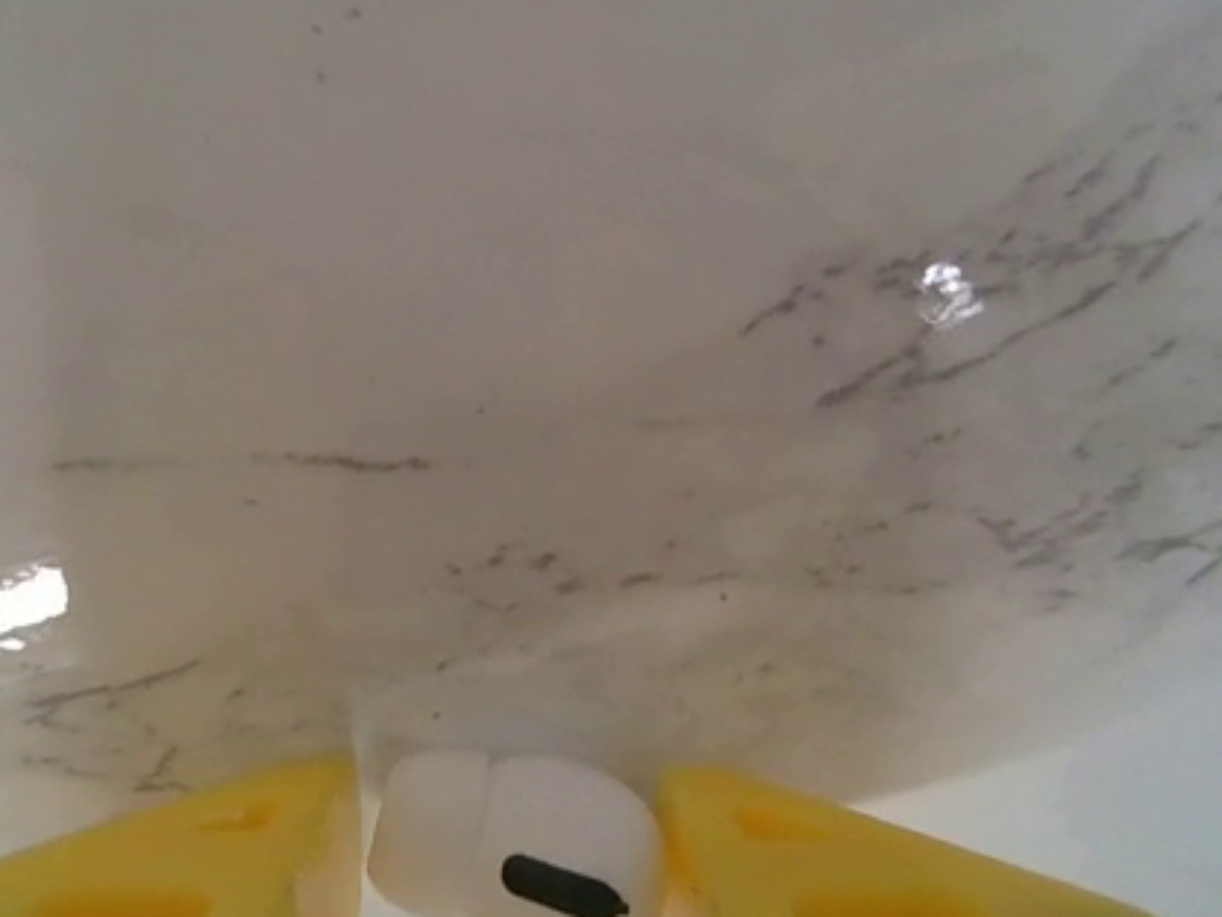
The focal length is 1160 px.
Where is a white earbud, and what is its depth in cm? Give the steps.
Pixel: (524, 853)
Endpoints: (411, 910), (648, 808)
Size in pixels = √((648 − 411)² + (910 − 808)²) = 258 px
Physical size ≈ 1.9 cm
Depth = focal length × physical size / size in pixels = 1160 × 1.9 / 258 = 8.5 cm
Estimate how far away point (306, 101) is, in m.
0.068
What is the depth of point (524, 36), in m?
0.068
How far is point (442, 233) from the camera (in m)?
0.072
